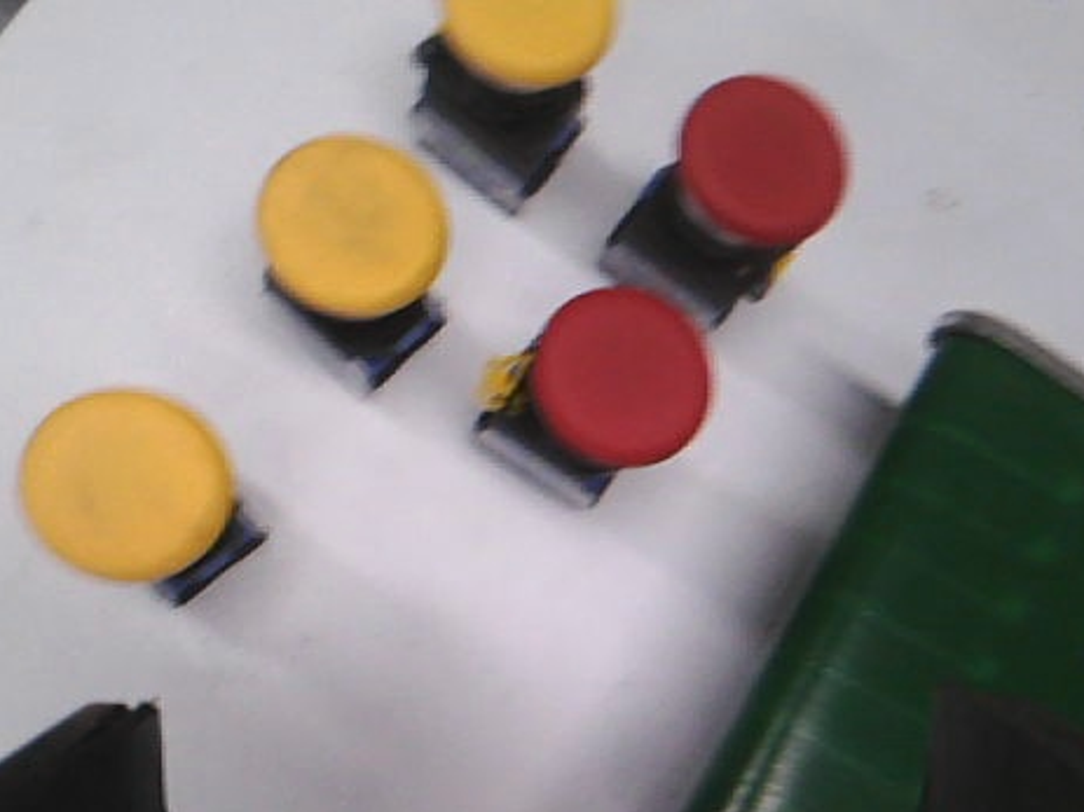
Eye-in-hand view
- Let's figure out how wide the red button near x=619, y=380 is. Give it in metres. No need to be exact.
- 0.04 m
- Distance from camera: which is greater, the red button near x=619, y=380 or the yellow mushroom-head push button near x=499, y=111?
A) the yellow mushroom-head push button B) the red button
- A
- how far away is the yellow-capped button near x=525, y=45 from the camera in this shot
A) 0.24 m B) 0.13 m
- A
